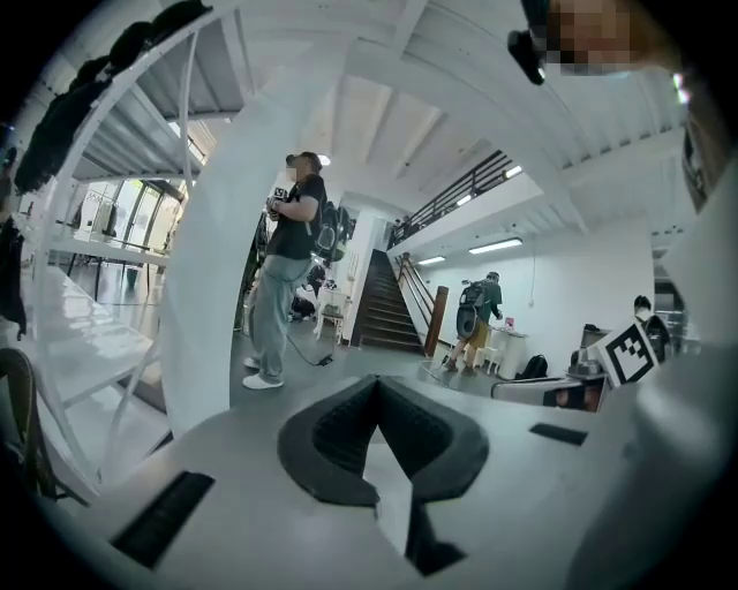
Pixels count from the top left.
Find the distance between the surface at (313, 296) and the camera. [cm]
Roughly 368.3cm.
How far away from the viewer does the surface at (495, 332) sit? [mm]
2835mm from the camera.
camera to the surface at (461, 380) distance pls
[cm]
The camera is 197.1cm from the surface at (461, 380).
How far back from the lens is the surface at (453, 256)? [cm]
469.4cm or so.
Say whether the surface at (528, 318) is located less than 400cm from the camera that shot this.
Yes.
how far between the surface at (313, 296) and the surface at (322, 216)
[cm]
Around 290.9cm.
